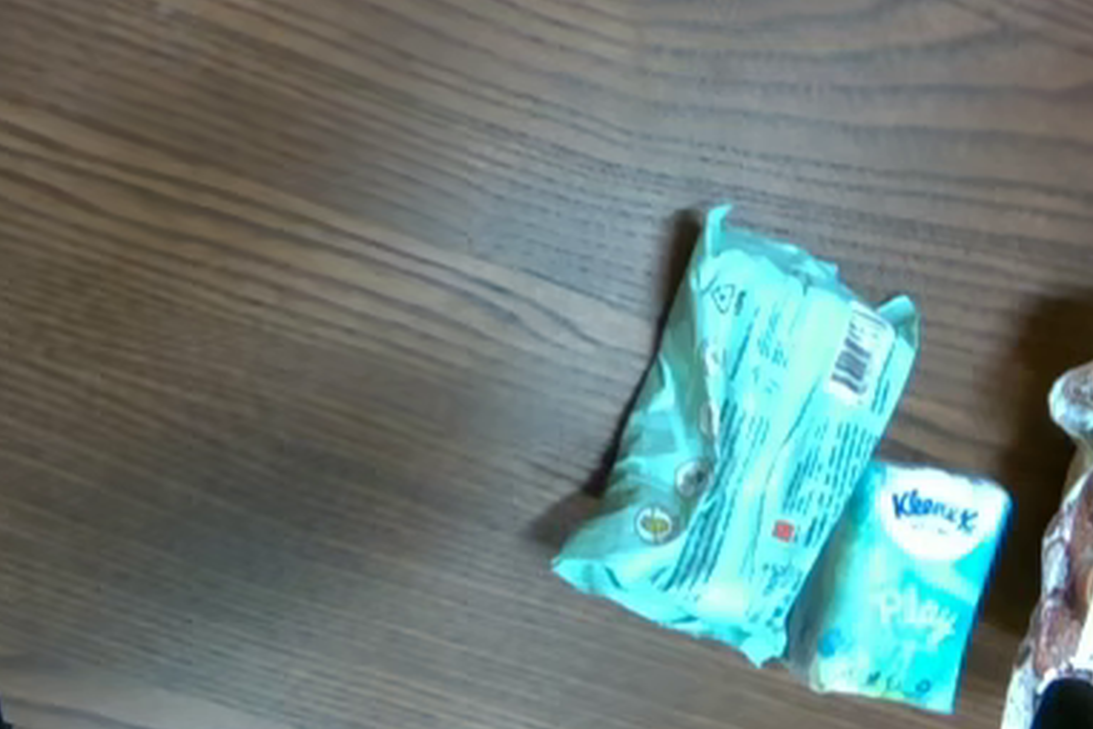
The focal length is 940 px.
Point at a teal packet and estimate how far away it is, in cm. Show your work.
Pixel: (770, 391)
Opposite edges: (663, 625), (823, 263)
Span in pixels = sqrt((823 - 663)**2 + (625 - 263)**2) = 396 px
True span ~ 12.0 cm
Depth = focal length * true span / span in pixels = 940 * 12.0 / 396 = 28.5 cm
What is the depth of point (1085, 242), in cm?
30.3
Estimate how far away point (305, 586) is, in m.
0.30
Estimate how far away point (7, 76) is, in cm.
27.0
